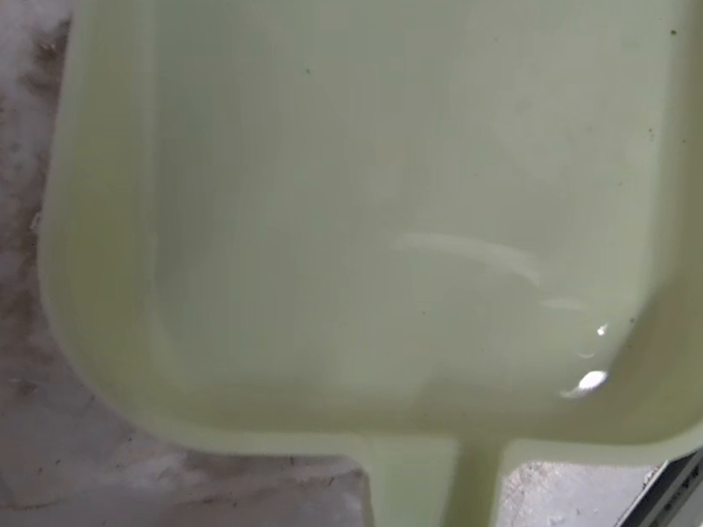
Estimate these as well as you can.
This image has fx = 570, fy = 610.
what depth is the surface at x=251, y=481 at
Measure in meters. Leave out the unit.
0.154
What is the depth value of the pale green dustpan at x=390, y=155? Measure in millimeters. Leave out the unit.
123
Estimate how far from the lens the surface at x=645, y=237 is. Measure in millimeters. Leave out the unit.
118
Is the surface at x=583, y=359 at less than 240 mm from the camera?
yes
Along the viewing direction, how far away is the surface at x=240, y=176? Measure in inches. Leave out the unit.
4.8
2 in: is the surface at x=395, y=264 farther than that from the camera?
yes
